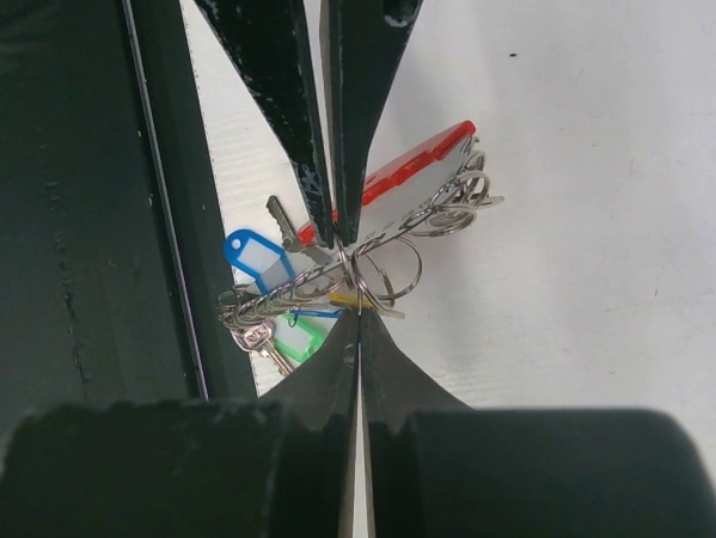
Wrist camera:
Query: What's the range from the camera to pixel <19, 336>? Roughly is fine. Spell it out.
Result: twenty-seven centimetres
Query: Give me the depth of pixel <495, 145>. Roughly is fine. Spell it out.
Result: twenty-five centimetres
Query: Calculate the distance from pixel <713, 40> to pixel <495, 145>. Roughly is fine. Spell it out.
Result: thirteen centimetres
Query: From where this photo was taken, how far away is pixel <477, 282>? Roughly is fine. Spell it out.
Result: twenty-five centimetres
Query: Judge whether pixel <713, 40> lies more than 20 centimetres away from the camera.
Result: yes
Query: Give me the range from the camera to pixel <648, 163>. Roughly is fine. Spell it out.
Result: twenty-five centimetres
Query: how far away is pixel <636, 270> from the camera in this shot
Roughly is fine. Spell it out.
Result: twenty-five centimetres
Query: What depth does the camera see pixel <262, 166> at? Roughly is fine. Spell it out.
Result: twenty-six centimetres
